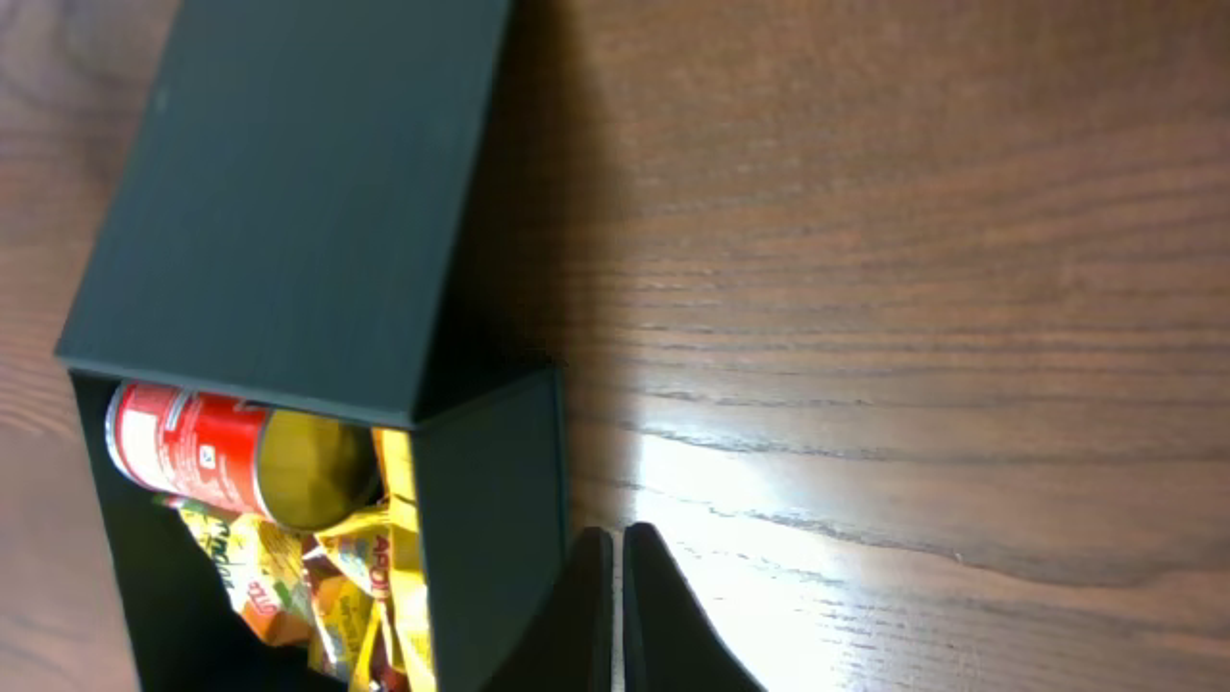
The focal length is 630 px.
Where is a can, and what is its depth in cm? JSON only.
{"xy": [241, 454], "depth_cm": 23.6}
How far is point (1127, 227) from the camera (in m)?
0.157
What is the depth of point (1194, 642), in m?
0.170
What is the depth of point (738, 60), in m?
0.191
